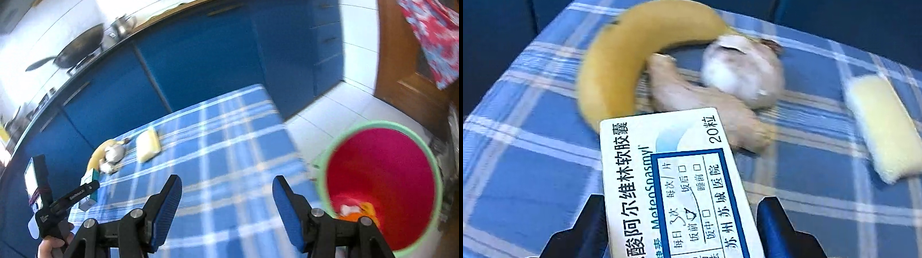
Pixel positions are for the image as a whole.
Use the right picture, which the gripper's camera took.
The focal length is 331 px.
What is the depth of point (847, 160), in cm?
19.7
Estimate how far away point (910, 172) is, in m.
0.182
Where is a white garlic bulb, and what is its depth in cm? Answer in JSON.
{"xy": [740, 73], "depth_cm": 19.8}
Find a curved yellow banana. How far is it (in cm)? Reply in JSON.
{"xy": [620, 57], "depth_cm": 19.3}
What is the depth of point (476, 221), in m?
0.138
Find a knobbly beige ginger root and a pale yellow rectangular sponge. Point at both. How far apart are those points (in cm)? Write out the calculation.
Knobbly beige ginger root: at (695, 100), depth ≈ 19.0 cm
Pale yellow rectangular sponge: at (887, 135), depth ≈ 19.1 cm
Offset across the image ≈ 13.0 cm
Depth offset = 19.1 - 19.0 = 0.1 cm
Total distance = sqrt(offset across the image^2 + depth offset^2) = sqrt(13.0^2 + 0.1^2) = 13.0 cm
